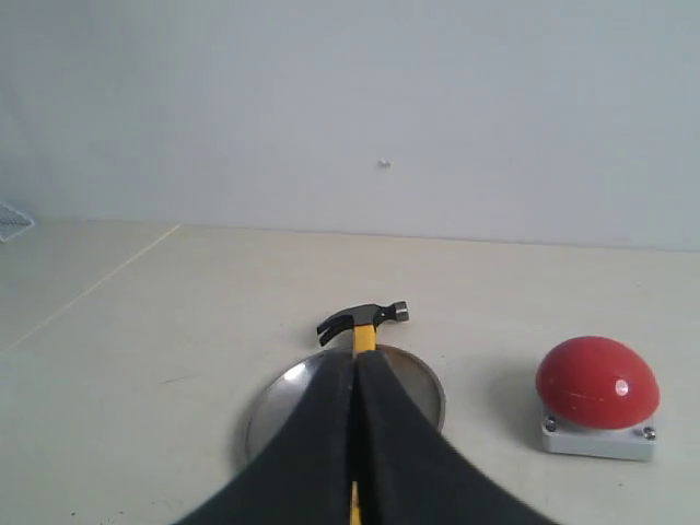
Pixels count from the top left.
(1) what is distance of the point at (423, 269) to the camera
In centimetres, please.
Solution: Its depth is about 72.8cm.
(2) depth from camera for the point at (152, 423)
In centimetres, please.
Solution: That's 59.6cm.
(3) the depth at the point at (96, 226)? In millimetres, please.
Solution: Approximately 1179mm.
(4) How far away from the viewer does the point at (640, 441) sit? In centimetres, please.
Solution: It's roughly 40.7cm from the lens.
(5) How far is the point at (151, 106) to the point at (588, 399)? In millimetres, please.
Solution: About 794mm apart.
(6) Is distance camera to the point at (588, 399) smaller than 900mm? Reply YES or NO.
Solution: YES
